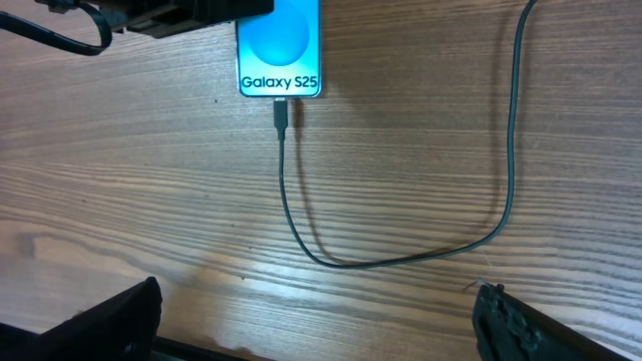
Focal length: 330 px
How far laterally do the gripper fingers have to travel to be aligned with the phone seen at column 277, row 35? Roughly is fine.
Left 3 cm.
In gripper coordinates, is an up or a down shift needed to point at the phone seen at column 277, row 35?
Up.
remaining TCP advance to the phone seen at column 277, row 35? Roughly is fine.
About 21 cm.
